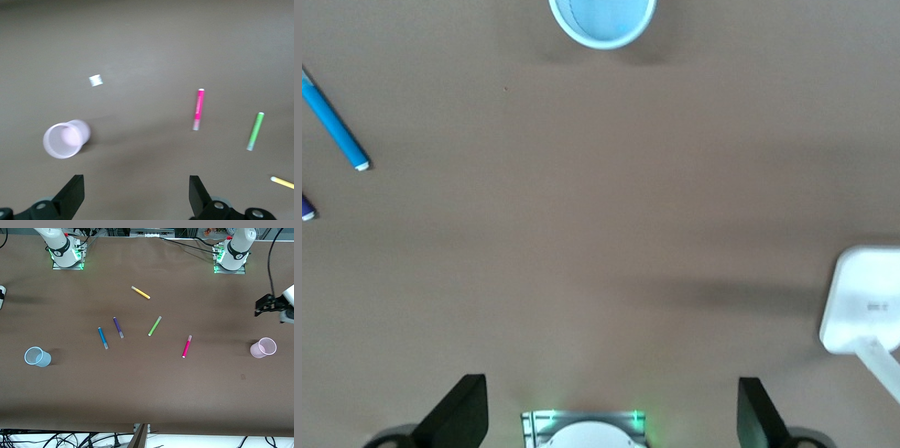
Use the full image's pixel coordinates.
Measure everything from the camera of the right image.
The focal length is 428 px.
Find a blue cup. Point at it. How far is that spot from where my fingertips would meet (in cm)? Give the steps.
Where the fingertips would meet: at (617, 387), depth ≈ 16.4 cm
Blue cup: at (602, 2), depth ≈ 43.4 cm
Ahead = object depth − fingertip depth = 43.4 − 16.4 = 27.0 cm
Right of the fingertips ≈ -3.4 cm
Down from the fingertips ≈ -29.5 cm
Total distance = √(ahead² + right² + down²) = √(27.0² + (-3.4)² + (-29.5)²) = 40.1 cm
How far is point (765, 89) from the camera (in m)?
0.479
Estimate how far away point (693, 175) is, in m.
0.518
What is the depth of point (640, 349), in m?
0.623
